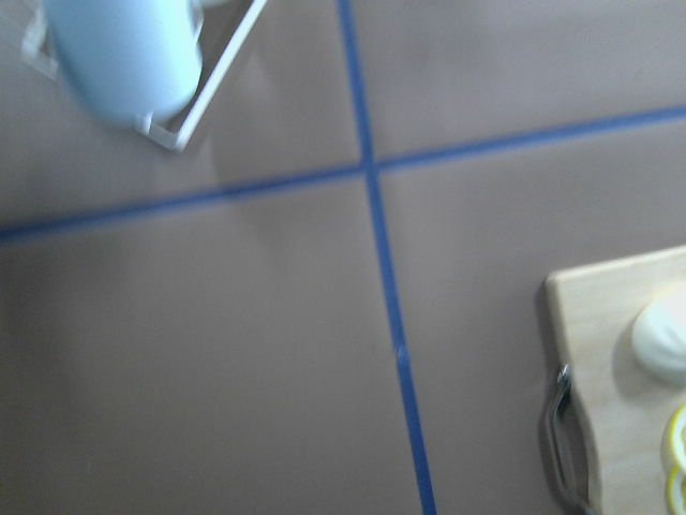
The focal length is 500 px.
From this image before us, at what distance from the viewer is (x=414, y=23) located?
1.192 ft

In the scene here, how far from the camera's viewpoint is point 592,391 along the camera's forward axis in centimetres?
34.4

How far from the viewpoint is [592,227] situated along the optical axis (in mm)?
361

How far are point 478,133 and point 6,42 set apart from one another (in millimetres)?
351

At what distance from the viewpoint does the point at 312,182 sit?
0.362 meters

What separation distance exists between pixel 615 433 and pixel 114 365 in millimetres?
356

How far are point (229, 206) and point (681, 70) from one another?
13.58 inches

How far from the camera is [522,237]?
1.185 ft

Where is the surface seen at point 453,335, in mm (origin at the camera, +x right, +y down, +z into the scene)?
(80, 54, 360)

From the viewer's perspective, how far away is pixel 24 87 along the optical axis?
362 mm

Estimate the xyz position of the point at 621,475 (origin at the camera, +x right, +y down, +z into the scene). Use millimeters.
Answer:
(191, 148, 342)

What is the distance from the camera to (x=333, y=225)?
0.361 meters

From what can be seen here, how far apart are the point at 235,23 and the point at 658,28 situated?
310mm

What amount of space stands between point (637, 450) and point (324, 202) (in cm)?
27.8

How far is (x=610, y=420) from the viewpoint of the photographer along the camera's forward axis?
343 millimetres

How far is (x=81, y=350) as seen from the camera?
359mm

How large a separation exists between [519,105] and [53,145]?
34.0cm

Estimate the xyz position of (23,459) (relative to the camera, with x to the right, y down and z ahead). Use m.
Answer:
(-0.230, 0.143, 0.356)
